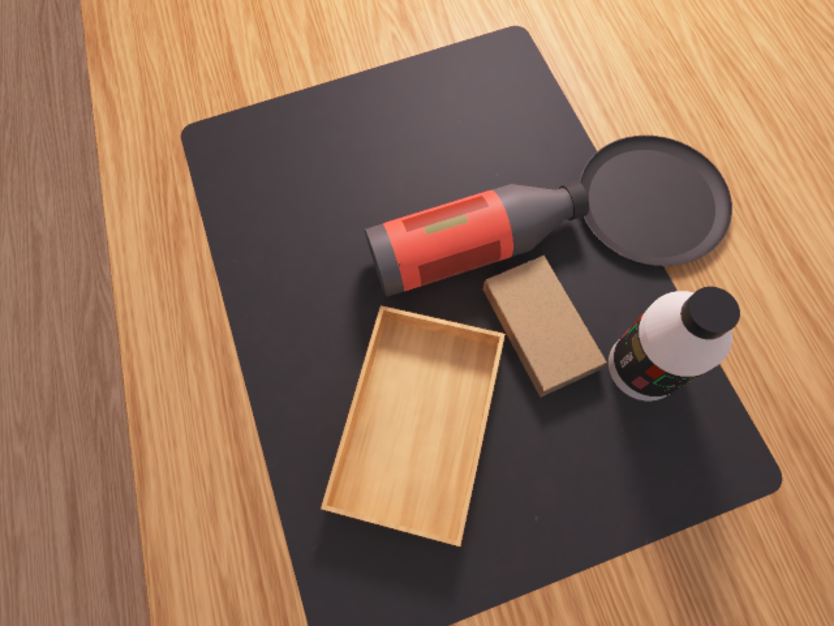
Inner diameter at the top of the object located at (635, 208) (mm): 131 mm
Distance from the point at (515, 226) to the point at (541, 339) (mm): 91 mm
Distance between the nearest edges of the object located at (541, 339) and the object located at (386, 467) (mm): 8 mm
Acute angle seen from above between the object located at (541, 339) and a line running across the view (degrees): 66°
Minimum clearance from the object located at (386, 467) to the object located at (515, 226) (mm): 10 mm
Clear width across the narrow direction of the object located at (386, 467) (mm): 94 mm
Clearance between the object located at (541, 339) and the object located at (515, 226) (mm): 8 mm
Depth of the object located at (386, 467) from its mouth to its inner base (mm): 24 mm
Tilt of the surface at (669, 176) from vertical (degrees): 90°
